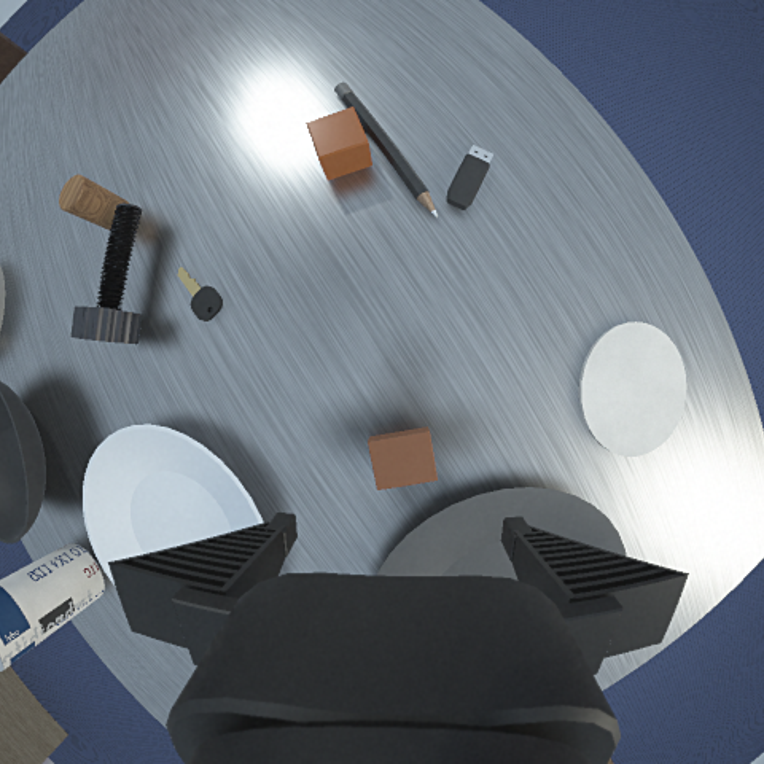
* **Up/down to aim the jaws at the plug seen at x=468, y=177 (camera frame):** Up
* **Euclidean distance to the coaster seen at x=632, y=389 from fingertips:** 17 cm
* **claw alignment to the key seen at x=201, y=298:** Left: 12 cm, up: 9 cm
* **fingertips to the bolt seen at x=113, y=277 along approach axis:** 7 cm
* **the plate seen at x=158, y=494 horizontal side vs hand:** Left
